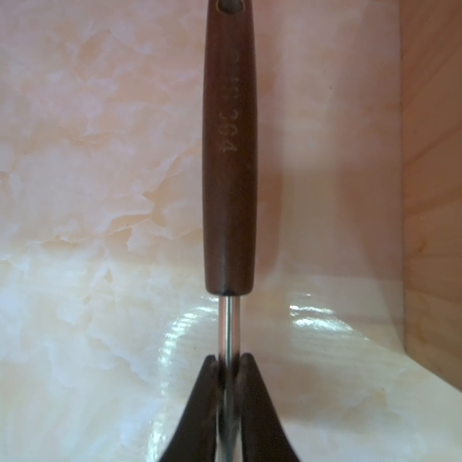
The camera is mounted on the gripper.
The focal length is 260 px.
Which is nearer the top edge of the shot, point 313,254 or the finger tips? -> point 313,254
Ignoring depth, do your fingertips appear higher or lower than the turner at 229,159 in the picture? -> lower
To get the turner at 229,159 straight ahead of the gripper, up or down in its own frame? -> up
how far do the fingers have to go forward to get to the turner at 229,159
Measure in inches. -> 0.9 in
